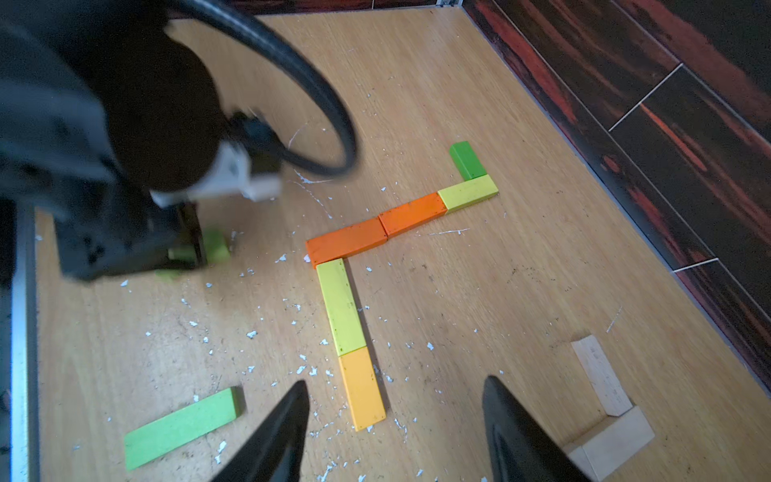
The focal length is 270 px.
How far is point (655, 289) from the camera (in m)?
0.39
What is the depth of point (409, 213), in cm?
33.7
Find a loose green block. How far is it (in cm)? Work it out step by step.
Location: (182, 425)
Opposite edges: (176, 411), (190, 441)
Size in the image = sqrt((190 - 176)^2 + (441 - 411)^2) = 33 px
Physical size ≈ 2.5 cm
Distance from the camera = focal length * physical size / size in the image = 270 * 2.5 / 33 = 20.5 cm
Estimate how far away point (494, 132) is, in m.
0.46
